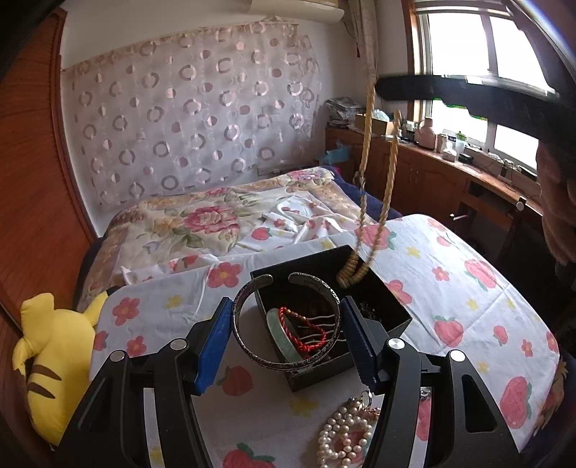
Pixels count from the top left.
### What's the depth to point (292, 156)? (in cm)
~205.2cm

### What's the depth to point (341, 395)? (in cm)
~17.7cm

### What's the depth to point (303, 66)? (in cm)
~156.0cm

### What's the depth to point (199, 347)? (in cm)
~7.6cm

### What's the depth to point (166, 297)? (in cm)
~28.3cm

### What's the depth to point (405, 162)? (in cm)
~133.7cm

